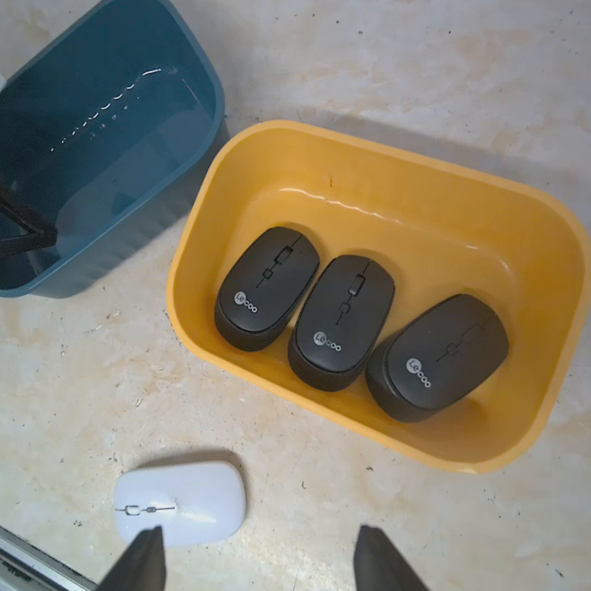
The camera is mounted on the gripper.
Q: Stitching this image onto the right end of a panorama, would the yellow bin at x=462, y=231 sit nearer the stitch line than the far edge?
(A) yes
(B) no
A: (B) no
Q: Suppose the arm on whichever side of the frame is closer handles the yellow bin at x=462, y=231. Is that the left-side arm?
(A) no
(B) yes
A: (A) no
